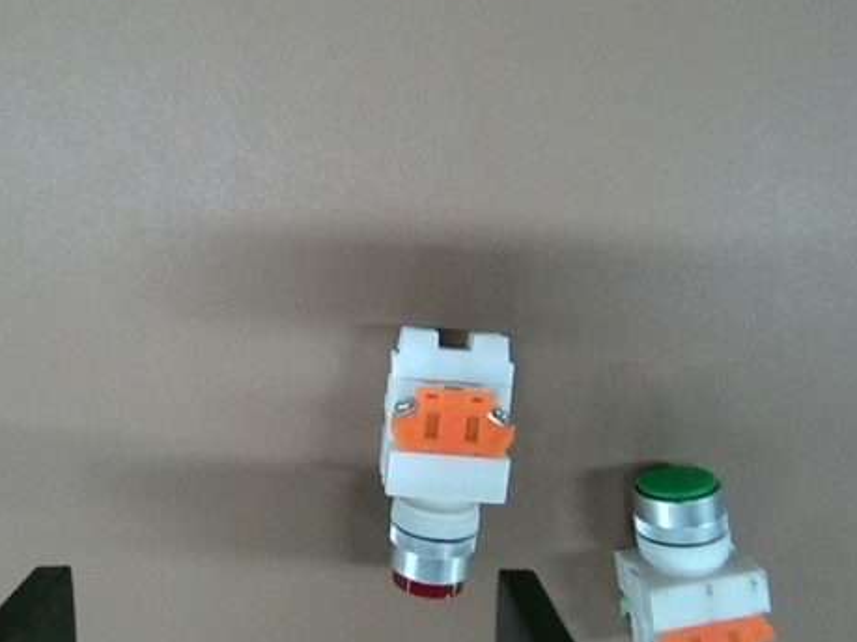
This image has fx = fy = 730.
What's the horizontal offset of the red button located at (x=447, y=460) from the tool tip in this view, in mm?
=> 45 mm to the right
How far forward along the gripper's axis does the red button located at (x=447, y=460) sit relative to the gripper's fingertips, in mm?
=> 56 mm
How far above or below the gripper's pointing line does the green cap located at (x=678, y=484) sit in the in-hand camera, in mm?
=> 9 mm up
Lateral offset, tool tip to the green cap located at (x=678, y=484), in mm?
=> 122 mm to the right
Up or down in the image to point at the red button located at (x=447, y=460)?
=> up
